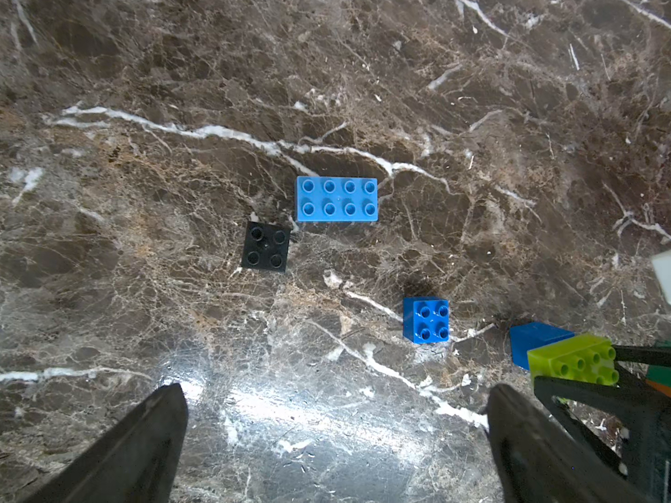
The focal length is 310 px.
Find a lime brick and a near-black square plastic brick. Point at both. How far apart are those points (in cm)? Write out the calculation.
Lime brick: pixel (578, 358), depth ≈ 22.7 cm
Near-black square plastic brick: pixel (267, 239), depth ≈ 22.4 cm
Difference across the image ≈ 24.1 cm
Depth difference = 22.7 − 22.4 = 0.3 cm
Straight-line distance = √(difference across the image² + depth difference²) = √(24.1² + 0.3²) = 24.1 cm
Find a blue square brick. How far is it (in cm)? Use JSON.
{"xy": [535, 335], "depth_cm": 26.7}
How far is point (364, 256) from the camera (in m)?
0.26
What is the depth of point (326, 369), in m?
0.25
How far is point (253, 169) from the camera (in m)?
0.24
